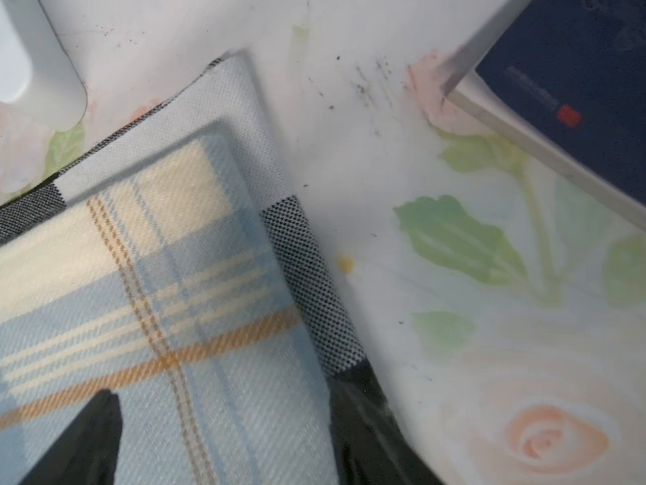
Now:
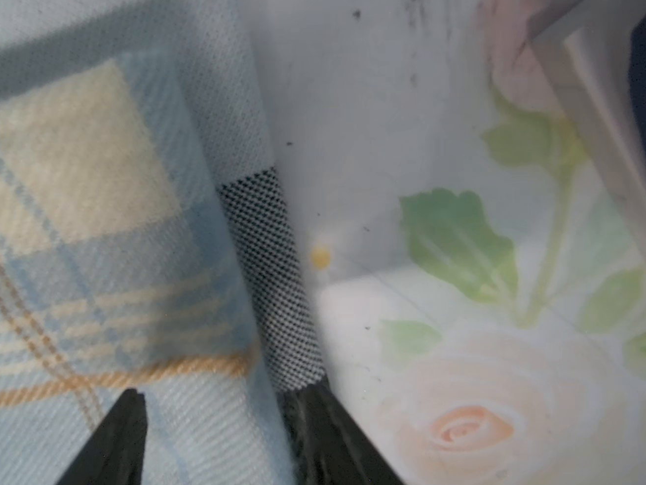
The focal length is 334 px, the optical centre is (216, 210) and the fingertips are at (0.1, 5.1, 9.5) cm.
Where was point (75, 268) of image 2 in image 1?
[173, 260]
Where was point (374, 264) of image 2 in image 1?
[389, 263]
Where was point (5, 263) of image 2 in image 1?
[134, 263]
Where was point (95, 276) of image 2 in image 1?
[184, 263]
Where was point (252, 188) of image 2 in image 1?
[281, 209]
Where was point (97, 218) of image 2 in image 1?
[186, 223]
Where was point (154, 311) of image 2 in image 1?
[219, 284]
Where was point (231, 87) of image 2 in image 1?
[261, 153]
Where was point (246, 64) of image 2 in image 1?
[268, 141]
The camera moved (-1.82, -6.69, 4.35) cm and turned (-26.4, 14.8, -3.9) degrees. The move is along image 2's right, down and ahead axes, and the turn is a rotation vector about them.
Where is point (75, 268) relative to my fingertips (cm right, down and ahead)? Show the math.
Same point in image 1: (173, 260)
Lens distortion: small
Corrected for the turn = (173, 260) rotated by (26.4, -14.8, 3.9) degrees = (76, 92)
Disparity in y = 92 − 268 = -176 px
Pixels from centre = 92 − 210 = -118 px
Depth = (focal length × move down − pixels from centre × move ahead) / disparity = (334 × (-6.69) − (-118) × 4.35) / (-176) = (-2234.46 − (-513.3)) / (-176) = -1721.16 / (-176) = 9.8 cm
Right of the camera = (x − centre x) × depth / focal length = (75 − 216) × 9.8 / 334 = -4.1 cm
Down from the camera = (y − centre y) × depth / focal length = (268 − 210) × 9.8 / 334 = 1.7 cm
From the fingertips = (right, down, depth) − fingertips = (-4.1, 1.7, 9.8) − (0.1, 5.1, 9.5) = (-4.2, -3.4, 0.3) cm
Between the fingers? no
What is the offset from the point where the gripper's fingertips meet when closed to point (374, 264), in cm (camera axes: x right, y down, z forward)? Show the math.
Same point in image 1: (389, 263)
Lens distortion: small
Corrected for the turn = (389, 263) rotated by (26.4, -14.8, 3.9) degrees = (294, 115)
Disparity in y = 115 − 264 = -149 px
Pixels from centre = 115 − 210 = -95 px
Depth = (focal length × move down − pixels from centre × move ahead) / disparity = (334 × (-6.69) − (-95) × 4.35) / (-149) = (-2234.46 − (-413.25)) / (-149) = -1821.21 / (-149) = 12.2 cm
Right of the camera ≈ 5.8 cm
Down from the camera ≈ 1.8 cm
From the fingertips = (right, down, depth) − fingertips = (5.8, 1.8, 12.2) − (0.1, 5.1, 9.5) = (5.7, -3.3, 2.7) cm
Between the fingers? no
